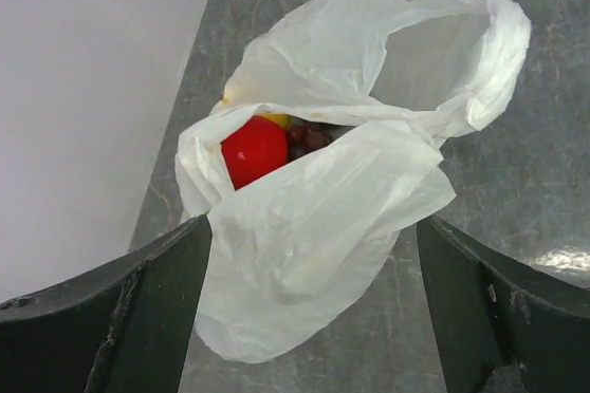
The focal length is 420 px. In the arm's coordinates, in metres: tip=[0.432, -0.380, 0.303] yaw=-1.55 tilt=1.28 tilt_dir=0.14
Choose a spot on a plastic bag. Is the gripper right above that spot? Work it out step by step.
Plastic bag: at (302, 257)
Going straight down, the gripper lands at: (312, 225)
Offset right in the picture ≈ -0.001 m
Offset up in the picture ≈ -0.012 m
Picture right, in the arm's axes = (cos(yaw), sin(yaw)) = (cos(-1.55), sin(-1.55)) = (0.021, -1.000)
Picture up, in the arm's axes = (-sin(yaw), cos(yaw)) = (1.000, 0.021)
Move = offset right × picture right + offset up × picture up = -0.001 × (0.021, -1.000) + (-0.012) × (1.000, 0.021) = (-0.012, 0.001) m
New position = tip + move = (0.432, -0.380) + (-0.012, 0.001) = (0.420, -0.379) m
Distance to move = √((-0.012)² + 0.001²) = 0.012 m
Lined up (within 0.02 m)? 0.012 < 0.02, so yes
